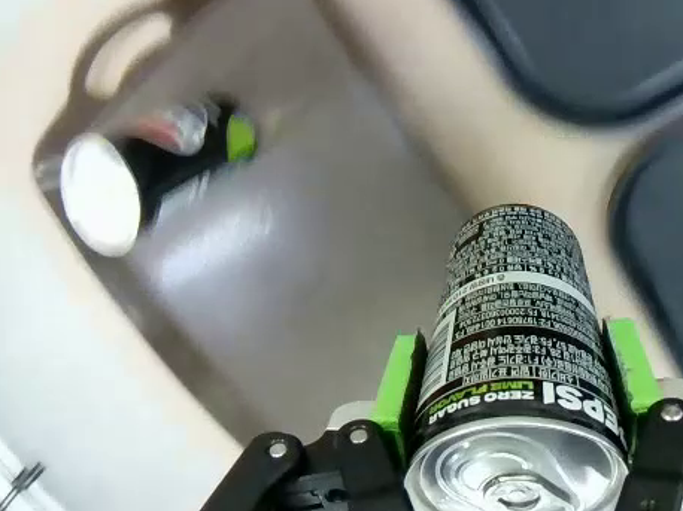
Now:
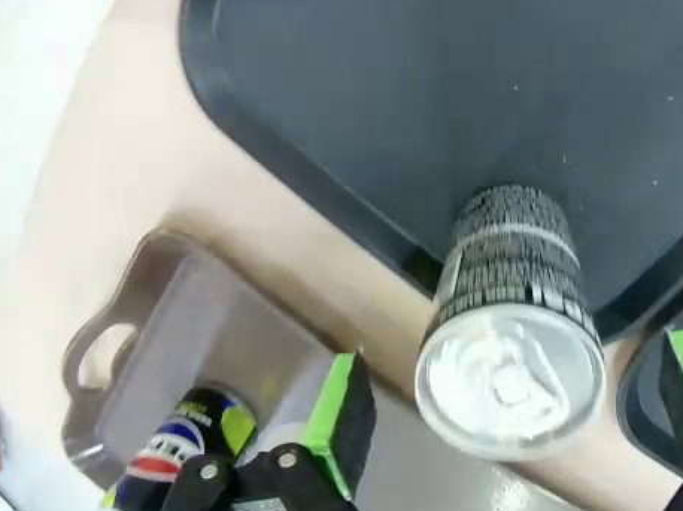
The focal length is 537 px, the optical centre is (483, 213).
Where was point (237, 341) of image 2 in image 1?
[272, 55]
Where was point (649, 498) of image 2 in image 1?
hidden
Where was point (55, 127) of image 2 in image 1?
out of view
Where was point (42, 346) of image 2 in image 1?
[58, 48]
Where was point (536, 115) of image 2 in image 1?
out of view
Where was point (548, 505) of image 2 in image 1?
hidden
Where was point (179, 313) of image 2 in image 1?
[225, 18]
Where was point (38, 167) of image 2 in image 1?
out of view
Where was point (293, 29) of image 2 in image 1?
out of view
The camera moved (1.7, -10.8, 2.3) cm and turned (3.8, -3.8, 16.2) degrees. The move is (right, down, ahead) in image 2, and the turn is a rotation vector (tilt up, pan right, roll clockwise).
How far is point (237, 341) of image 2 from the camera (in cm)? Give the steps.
Match in image 1: (272, 55)
Lens distortion: too large to triangulate
Estimated depth ≈ 27.3 cm
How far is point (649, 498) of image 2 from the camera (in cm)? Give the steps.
Match in image 1: hidden, so can't triangulate
Estimated depth ≈ 31.1 cm
